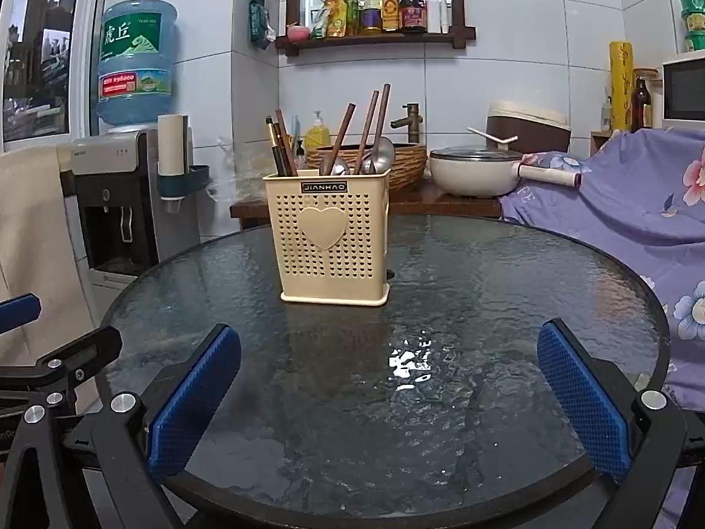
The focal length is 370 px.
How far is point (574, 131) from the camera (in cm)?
135.6
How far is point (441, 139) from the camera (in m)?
1.408
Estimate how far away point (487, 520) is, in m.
0.152
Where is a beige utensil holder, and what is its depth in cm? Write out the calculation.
Pixel: (328, 223)
Opposite edges: (274, 237), (386, 238)
Apparent size = sqrt((386 - 274)^2 + (238 - 237)^2) = 112 px
Real size ≈ 13.2 cm
Distance = focal length * real size / apparent size = 370 * 13.2 / 112 = 43.6 cm
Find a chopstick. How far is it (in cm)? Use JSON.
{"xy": [358, 163], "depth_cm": 45.2}
